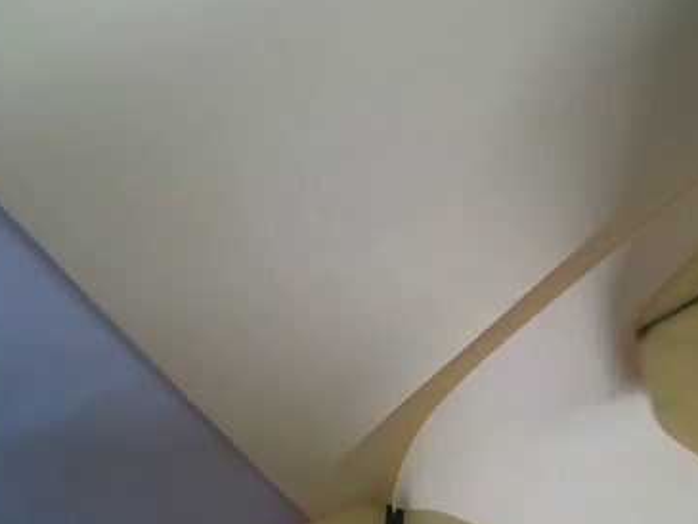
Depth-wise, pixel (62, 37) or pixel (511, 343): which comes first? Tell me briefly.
Between pixel (62, 37) and pixel (511, 343), the one closer to the camera is pixel (62, 37).
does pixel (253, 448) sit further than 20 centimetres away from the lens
No.
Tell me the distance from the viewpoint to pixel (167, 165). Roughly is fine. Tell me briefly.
The z-distance from the camera to pixel (167, 165) is 8 centimetres.
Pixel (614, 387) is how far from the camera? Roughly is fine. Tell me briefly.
The distance between the lens and pixel (614, 387) is 10 centimetres.
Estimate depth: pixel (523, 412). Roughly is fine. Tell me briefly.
The camera sees pixel (523, 412) at a depth of 10 centimetres.
